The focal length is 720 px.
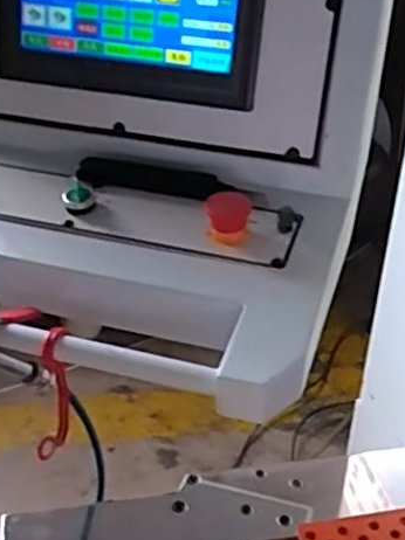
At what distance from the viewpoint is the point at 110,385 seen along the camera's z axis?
7.069 feet

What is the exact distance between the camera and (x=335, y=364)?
2358mm

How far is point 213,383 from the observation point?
0.52m

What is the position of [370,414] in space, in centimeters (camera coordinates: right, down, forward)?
(32.9, 28.3, 138.9)

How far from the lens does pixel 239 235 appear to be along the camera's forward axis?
62.4 cm

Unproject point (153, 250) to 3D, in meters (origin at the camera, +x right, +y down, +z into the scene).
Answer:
(-0.042, -0.017, 0.623)

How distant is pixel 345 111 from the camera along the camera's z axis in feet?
2.13

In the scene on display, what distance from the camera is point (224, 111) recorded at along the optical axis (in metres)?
0.67

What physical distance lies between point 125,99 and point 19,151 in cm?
11.6

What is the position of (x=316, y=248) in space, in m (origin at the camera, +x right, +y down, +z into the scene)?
(0.097, -0.018, 0.604)

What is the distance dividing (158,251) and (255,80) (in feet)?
0.60

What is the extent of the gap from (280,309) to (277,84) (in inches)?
8.84

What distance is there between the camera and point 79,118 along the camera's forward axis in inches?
27.35

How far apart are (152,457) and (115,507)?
136.8cm

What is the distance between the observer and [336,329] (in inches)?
96.01

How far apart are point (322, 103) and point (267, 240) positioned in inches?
5.42

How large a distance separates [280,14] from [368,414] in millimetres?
944

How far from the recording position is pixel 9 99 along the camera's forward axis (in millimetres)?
703
